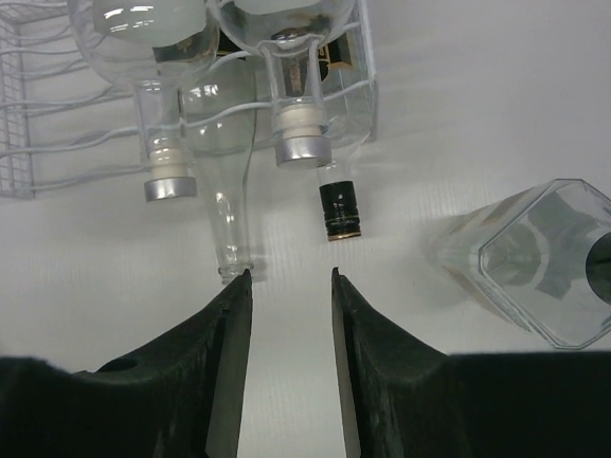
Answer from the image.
Prompt: Distance to the spot at pixel (427, 98) exceeds distance to the spot at pixel (168, 131) by how much, in mm? Number only.
Response: 124

Prompt: The spot at pixel (495, 52) or the spot at pixel (554, 202): which one is nearer the camera?
Response: spot at pixel (554, 202)

Prompt: Please estimate how far the spot at pixel (513, 165) lies from the spot at pixel (236, 83). [mm] Number only.
Response: 276

Prompt: How far does the spot at pixel (513, 165) lie from the point of view of this shot, in mm? Number only.
Response: 378

